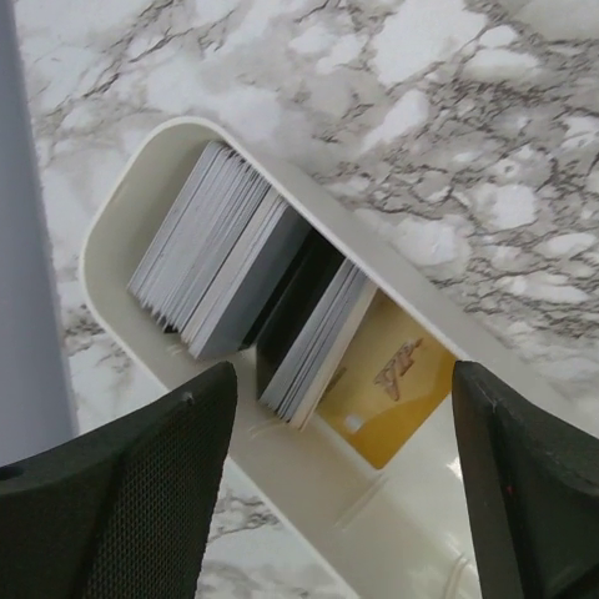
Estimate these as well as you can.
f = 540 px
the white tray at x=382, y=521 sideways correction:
Right: 1.3 centimetres
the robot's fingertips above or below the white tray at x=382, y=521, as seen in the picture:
Above
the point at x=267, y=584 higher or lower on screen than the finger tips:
Lower
